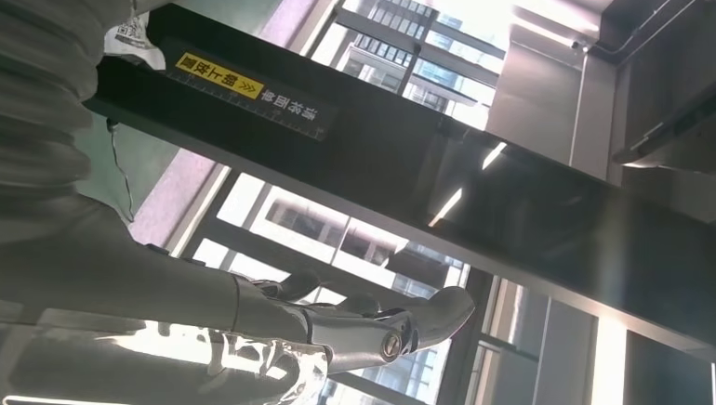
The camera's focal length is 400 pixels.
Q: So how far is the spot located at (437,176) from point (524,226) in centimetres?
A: The spot located at (437,176) and point (524,226) sit about 10.3 centimeters from each other.
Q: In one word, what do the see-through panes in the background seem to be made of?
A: Glass
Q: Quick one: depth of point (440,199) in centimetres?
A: The camera is separated from point (440,199) by 40.0 centimeters.
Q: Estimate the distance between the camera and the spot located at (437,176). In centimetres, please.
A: From where the picture was taken, the spot located at (437,176) is about 40.8 centimeters away.
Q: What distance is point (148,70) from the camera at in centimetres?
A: The range from the camera to point (148,70) is 40.9 centimeters.
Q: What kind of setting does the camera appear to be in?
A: It appears to be indoors, beside large windows that look out on other buildings.
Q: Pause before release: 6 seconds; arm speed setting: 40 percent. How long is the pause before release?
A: The pause before release is 6 seconds.
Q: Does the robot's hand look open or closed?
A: Open, with fingers extended
